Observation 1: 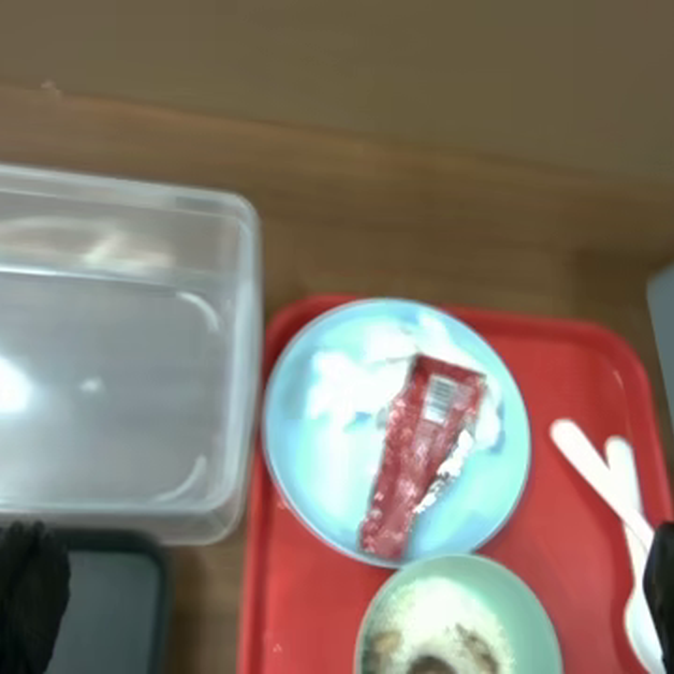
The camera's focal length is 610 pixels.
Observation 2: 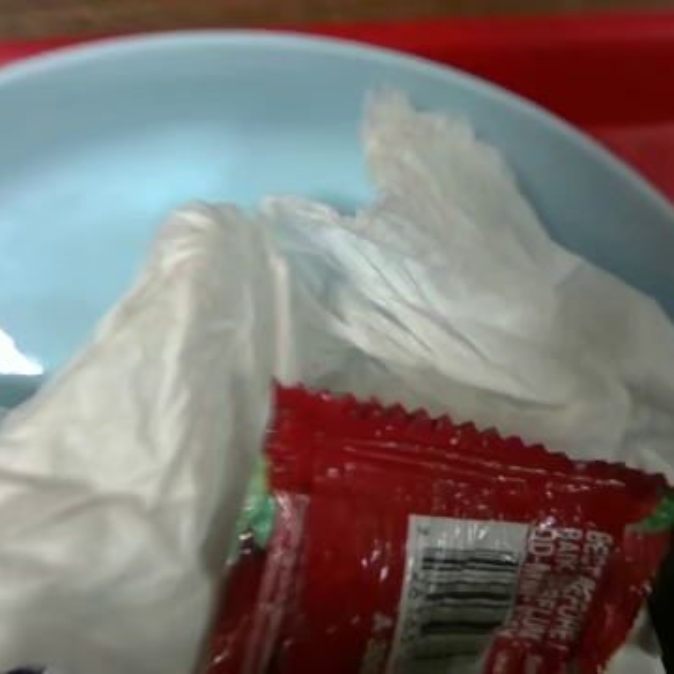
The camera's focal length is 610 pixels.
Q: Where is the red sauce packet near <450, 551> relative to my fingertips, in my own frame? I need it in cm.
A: 1.1 cm right, then 2.1 cm up, then 2.0 cm back.
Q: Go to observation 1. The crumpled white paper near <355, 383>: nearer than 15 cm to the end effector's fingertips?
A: No.
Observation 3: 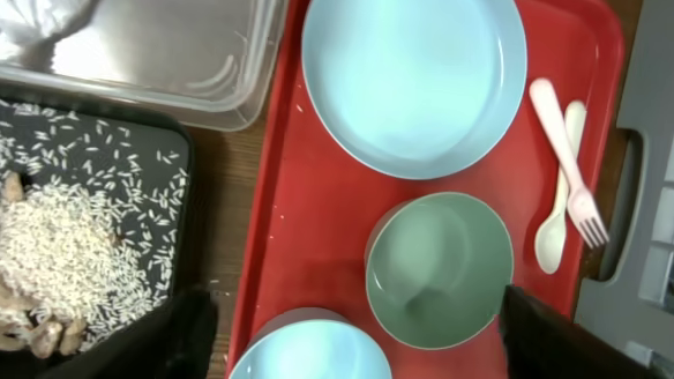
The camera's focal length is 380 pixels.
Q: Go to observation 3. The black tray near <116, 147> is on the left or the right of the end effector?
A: Left.
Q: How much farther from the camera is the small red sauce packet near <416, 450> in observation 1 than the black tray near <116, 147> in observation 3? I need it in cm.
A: 13.4 cm.
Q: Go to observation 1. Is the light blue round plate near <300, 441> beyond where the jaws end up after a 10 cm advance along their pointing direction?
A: Yes.
